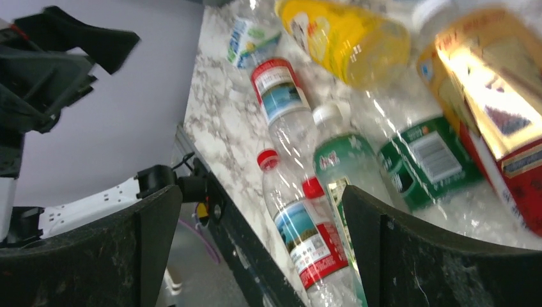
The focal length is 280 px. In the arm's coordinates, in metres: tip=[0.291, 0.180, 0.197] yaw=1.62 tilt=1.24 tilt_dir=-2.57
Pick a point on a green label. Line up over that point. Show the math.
Green label: pixel (427, 163)
Spot straight below the gripper: (393, 185)
Error right in the image ≈ 0.031 m
Error up in the image ≈ 0.016 m
Image right, in the arm's axes = (cos(yaw), sin(yaw)) = (cos(1.62), sin(1.62)) = (-0.049, 0.999)
Image up, in the arm's axes = (-sin(yaw), cos(yaw)) = (-0.999, -0.049)
Move = error right · image right + error up · image up = 0.031 · (-0.049, 0.999) + 0.016 · (-0.999, -0.049) = (-0.018, 0.030) m
New position = tip + move = (0.291, 0.180) + (-0.018, 0.030) = (0.273, 0.210) m
Length of the move = √((-0.018)² + 0.030²) = 0.035 m
Lined up to begin with (within 0.02 m)? 0.035 ≥ 0.02, so no
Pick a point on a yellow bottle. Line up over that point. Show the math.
Yellow bottle: pixel (355, 41)
Spot straight below the gripper: (393, 185)
Error right in the image ≈ -0.016 m
Error up in the image ≈ 0.122 m
Image right, in the arm's axes = (cos(yaw), sin(yaw)) = (cos(1.62), sin(1.62)) = (-0.049, 0.999)
Image up, in the arm's axes = (-sin(yaw), cos(yaw)) = (-0.999, -0.049)
Move = error right · image right + error up · image up = -0.016 · (-0.049, 0.999) + 0.122 · (-0.999, -0.049) = (-0.121, -0.022) m
New position = tip + move = (0.291, 0.180) + (-0.121, -0.022) = (0.170, 0.158) m
Length of the move = √((-0.121)² + (-0.022)²) = 0.123 m
Lined up to begin with (within 0.02 m)? 0.123 ≥ 0.02, so no
